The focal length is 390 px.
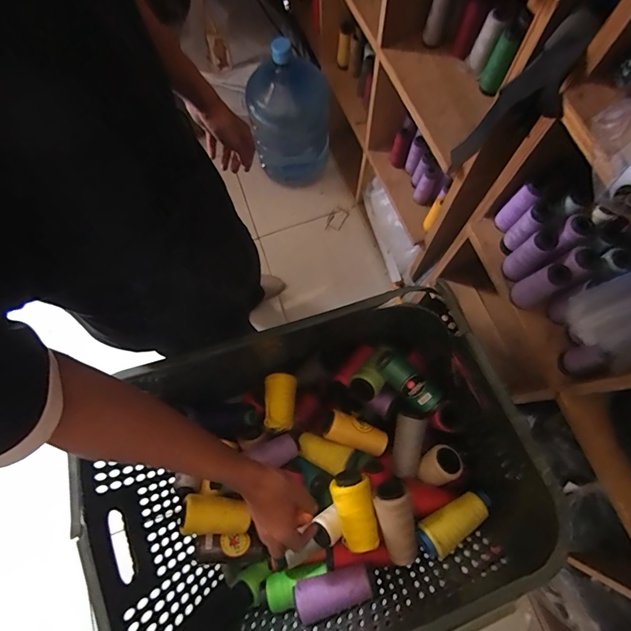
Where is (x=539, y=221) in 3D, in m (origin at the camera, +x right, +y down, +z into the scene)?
(0.340, -0.143, 0.595)

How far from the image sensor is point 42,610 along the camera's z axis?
1148 mm

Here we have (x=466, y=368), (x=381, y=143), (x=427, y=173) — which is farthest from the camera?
(x=381, y=143)

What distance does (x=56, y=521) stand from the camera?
129.2 cm

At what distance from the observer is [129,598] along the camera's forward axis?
488 millimetres

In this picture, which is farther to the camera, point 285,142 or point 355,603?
point 285,142

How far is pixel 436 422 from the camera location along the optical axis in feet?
2.069

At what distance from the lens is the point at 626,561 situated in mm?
696

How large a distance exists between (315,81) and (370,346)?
915 millimetres

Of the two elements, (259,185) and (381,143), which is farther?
(259,185)

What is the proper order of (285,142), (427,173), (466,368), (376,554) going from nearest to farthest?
(466,368), (376,554), (427,173), (285,142)

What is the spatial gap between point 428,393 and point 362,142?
816 mm

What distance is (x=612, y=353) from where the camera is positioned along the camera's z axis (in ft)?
1.732

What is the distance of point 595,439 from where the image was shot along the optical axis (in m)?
0.599

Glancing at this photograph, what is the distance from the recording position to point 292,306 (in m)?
1.390

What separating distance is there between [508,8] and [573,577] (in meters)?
1.084

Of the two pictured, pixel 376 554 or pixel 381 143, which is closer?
pixel 376 554

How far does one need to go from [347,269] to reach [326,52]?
0.664m

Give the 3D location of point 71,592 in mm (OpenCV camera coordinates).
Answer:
(-734, 835, 1179)

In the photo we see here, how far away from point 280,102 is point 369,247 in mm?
546

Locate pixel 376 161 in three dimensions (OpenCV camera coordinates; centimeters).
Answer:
(17.3, -43.5, 110.9)

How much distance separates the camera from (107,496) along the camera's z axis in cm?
52.4

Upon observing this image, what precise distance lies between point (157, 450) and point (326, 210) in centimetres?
120.2
